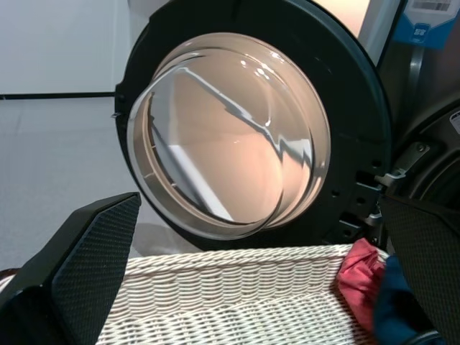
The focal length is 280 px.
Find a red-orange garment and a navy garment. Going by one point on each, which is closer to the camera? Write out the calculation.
Red-orange garment: at (360, 274), depth ~ 34.2 cm
Navy garment: at (399, 319), depth ~ 28.8 cm
Depths: 28.8 < 34.2
Closer to the camera: navy garment
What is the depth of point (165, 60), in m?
0.384
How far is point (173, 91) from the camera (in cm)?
36.1
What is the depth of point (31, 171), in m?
0.965
